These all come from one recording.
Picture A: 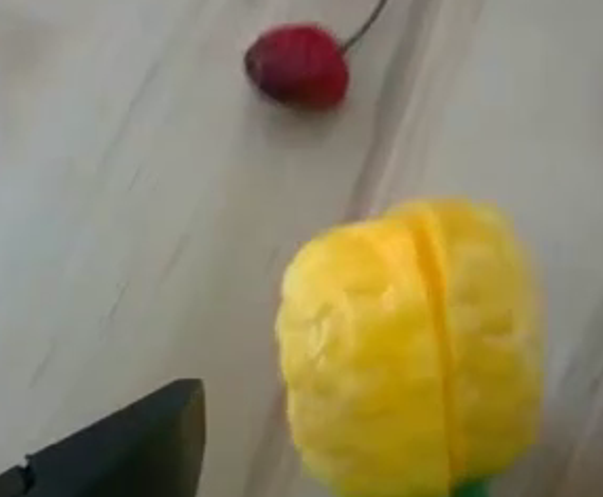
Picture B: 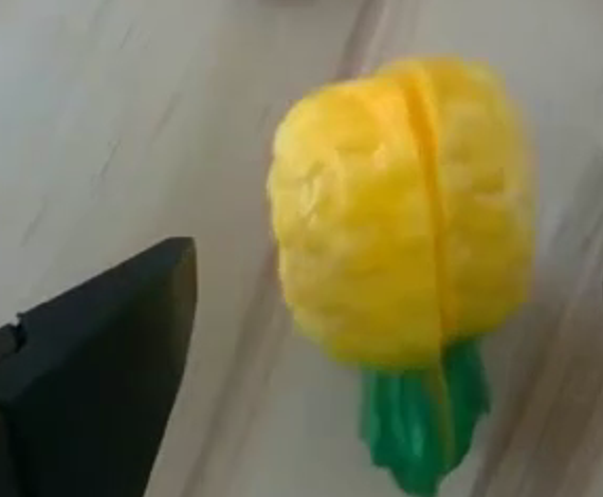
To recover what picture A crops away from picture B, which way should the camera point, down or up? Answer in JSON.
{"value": "down"}

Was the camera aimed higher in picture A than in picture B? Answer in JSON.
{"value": "yes"}

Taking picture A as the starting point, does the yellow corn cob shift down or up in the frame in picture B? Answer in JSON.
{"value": "up"}

